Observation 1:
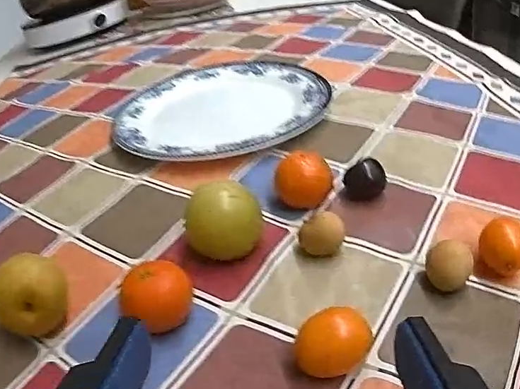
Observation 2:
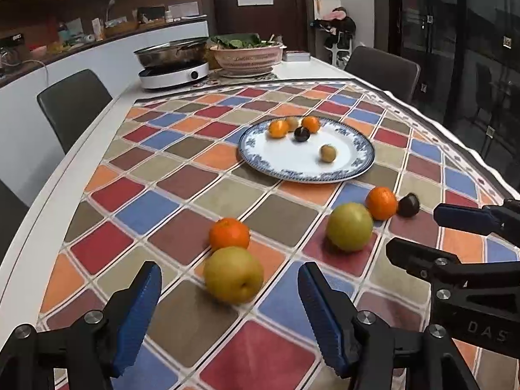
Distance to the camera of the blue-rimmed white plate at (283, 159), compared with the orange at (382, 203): farther.
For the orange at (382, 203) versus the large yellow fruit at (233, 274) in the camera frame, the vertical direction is up.
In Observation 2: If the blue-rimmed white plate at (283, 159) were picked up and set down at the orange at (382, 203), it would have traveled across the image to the right.
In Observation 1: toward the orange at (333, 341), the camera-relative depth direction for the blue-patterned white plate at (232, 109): closer
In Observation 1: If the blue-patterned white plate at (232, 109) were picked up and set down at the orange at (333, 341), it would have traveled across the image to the right.
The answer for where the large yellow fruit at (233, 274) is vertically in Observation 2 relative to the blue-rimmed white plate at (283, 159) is down.
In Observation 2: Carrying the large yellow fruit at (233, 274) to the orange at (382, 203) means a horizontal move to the right in the frame.
